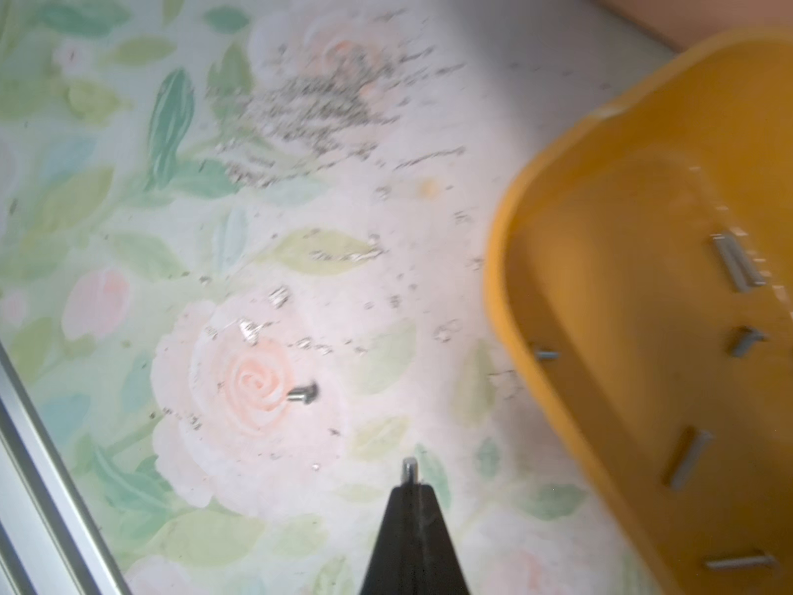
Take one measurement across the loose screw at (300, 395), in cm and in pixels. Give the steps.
Actual size ≈ 1.9 cm
Edge pixels: (285, 400), (319, 390)
Size in the image = √((319 - 285)² + (400 - 390)²) = 35 px
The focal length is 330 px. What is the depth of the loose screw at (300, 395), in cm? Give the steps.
Depth = focal length × actual size / size in the image = 330 × 1.9 / 35 = 17.9 cm
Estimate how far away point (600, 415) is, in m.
0.180
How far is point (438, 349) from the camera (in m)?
0.183
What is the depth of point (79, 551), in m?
0.179
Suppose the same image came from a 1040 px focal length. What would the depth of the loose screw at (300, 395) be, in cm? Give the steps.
Depth = focal length × actual size / size in the image = 1040 × 1.9 / 35 = 56.5 cm
